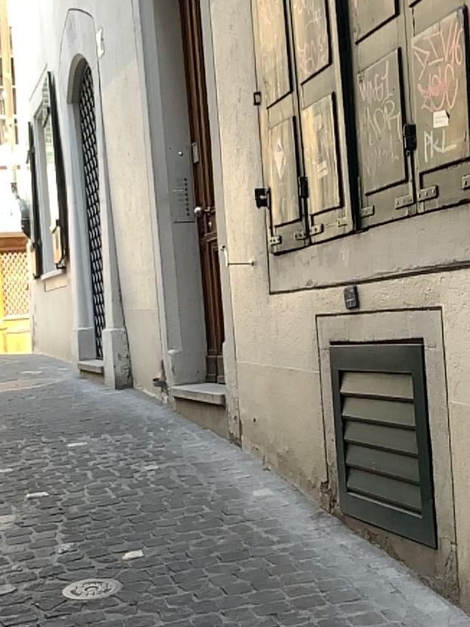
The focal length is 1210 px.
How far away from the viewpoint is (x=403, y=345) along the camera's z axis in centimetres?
377

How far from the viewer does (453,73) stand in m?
3.21

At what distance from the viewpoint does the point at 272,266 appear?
4981 mm

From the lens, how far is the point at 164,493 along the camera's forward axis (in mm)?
4940

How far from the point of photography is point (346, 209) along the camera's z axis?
13.4ft

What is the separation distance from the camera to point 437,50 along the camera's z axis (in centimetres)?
330

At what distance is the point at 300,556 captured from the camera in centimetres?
405

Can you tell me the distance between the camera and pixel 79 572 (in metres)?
4.06

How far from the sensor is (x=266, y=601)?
365cm
